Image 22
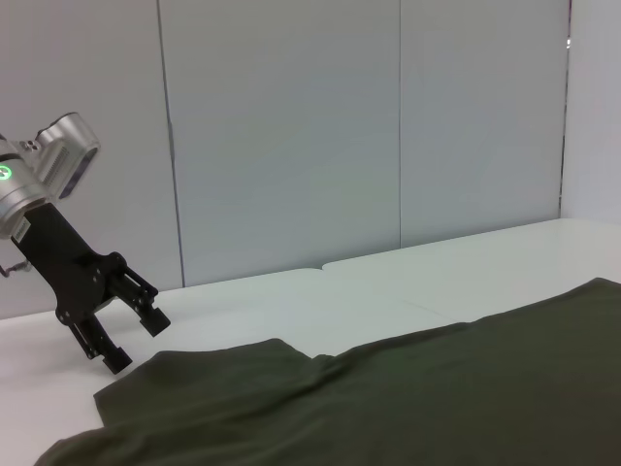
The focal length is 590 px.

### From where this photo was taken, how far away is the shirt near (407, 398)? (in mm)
roughly 454 millimeters

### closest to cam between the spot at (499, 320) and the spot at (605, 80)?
the spot at (499, 320)

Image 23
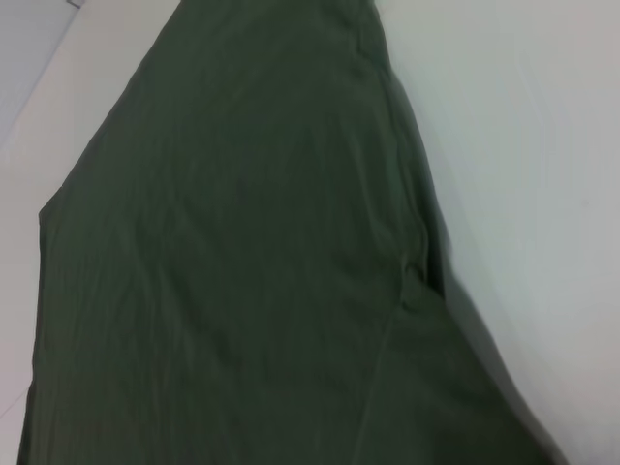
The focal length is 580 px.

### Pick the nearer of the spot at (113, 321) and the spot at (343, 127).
the spot at (343, 127)

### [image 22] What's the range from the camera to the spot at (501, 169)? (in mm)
roughly 1092 millimeters

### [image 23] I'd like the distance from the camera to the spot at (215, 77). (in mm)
roughly 475 millimeters

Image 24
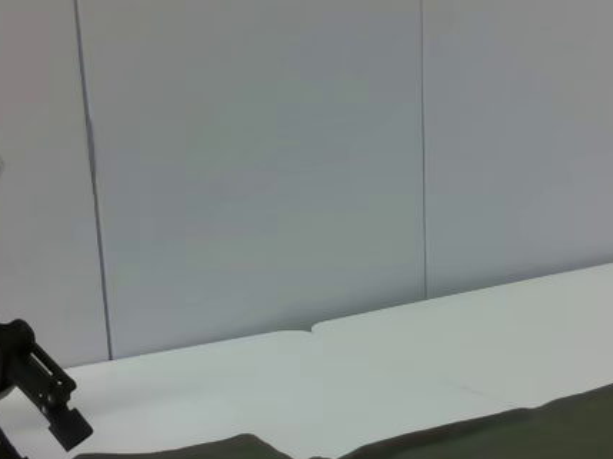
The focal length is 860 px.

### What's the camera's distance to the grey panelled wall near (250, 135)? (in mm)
roughly 864 millimeters

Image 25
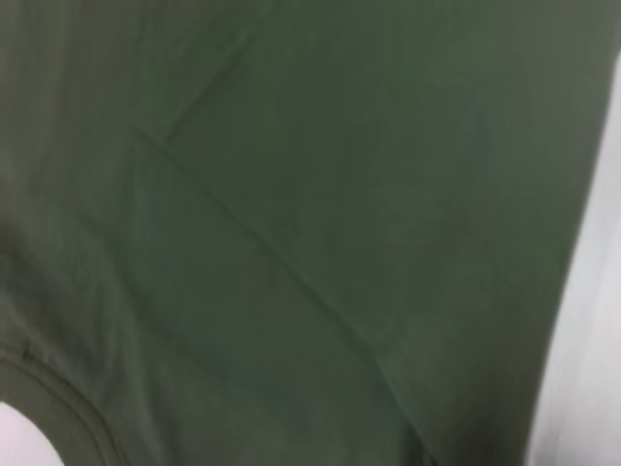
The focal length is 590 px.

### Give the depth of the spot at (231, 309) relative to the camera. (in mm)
roughly 240 millimeters

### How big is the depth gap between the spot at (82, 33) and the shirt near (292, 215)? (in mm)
roughly 45 millimeters

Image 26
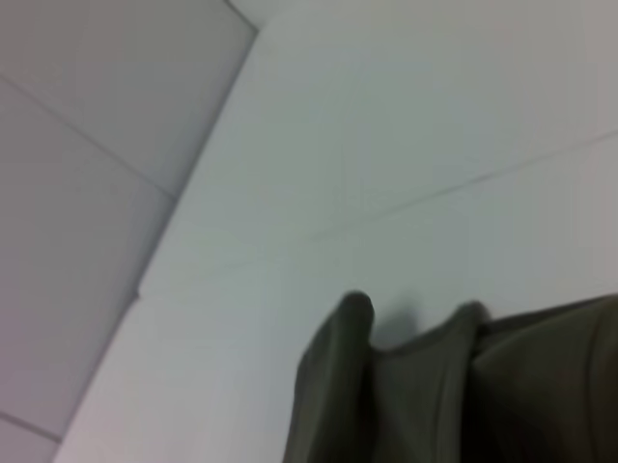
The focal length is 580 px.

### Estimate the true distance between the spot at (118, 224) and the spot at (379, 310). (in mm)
roughly 579 millimeters

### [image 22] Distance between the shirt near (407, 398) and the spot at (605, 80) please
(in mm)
roughly 852 millimeters

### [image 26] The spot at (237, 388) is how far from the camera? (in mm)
roughly 503 millimeters

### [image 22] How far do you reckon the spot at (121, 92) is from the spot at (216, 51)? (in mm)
roughly 137 millimeters

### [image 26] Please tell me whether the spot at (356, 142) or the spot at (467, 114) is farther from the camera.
the spot at (356, 142)

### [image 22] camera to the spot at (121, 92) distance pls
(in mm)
roughly 733 millimeters

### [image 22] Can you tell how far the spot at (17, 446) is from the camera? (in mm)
roughly 426 millimeters

